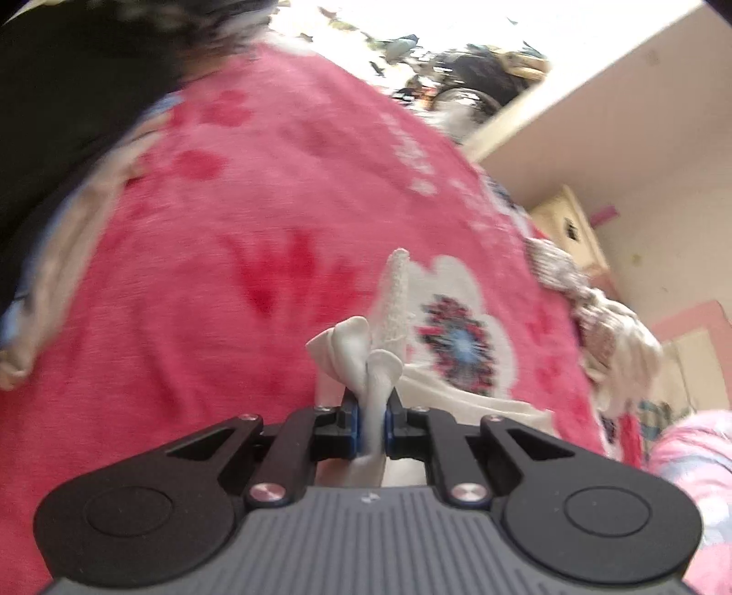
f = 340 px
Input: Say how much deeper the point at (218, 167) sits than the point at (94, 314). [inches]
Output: 4.4
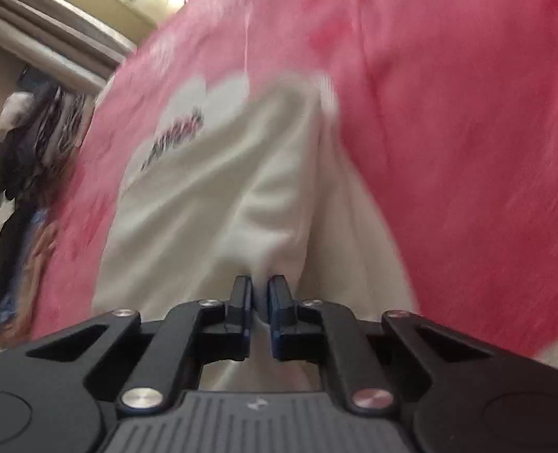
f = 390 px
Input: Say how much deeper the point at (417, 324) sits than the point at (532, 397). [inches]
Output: 1.2
